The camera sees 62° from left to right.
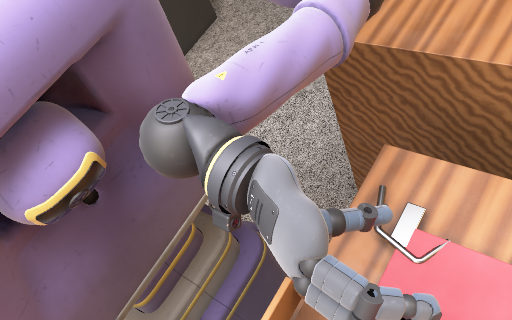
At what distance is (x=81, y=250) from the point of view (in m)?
0.496

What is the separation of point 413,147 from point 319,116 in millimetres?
736

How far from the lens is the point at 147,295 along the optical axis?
0.772m

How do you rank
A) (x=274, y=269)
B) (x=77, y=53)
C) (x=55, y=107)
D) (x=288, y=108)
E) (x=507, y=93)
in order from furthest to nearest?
(x=288, y=108)
(x=274, y=269)
(x=507, y=93)
(x=55, y=107)
(x=77, y=53)

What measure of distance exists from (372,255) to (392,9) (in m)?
0.508

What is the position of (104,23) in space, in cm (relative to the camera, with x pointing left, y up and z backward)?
(13.7, 12.3, -38.8)

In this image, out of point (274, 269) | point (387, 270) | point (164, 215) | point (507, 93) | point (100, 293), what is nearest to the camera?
point (387, 270)

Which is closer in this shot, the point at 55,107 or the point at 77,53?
the point at 77,53

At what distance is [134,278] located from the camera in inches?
23.23

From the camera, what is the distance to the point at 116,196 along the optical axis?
0.516m

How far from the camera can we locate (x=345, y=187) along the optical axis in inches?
57.60

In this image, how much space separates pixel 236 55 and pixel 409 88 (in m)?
0.522

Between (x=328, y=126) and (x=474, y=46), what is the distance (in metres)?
0.944

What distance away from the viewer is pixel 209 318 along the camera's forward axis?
848 millimetres

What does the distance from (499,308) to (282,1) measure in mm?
412

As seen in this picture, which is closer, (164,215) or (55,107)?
(55,107)

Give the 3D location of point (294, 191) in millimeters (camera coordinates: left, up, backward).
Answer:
(-27, -22, -298)

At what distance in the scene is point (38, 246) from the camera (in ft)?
1.523

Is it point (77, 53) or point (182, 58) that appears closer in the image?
point (77, 53)

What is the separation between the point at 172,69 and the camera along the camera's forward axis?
1.613ft

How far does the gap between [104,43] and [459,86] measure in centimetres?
59.9

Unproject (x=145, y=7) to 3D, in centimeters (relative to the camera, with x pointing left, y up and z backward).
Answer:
(10.9, 15.1, -42.5)

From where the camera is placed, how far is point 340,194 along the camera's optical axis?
1454 mm
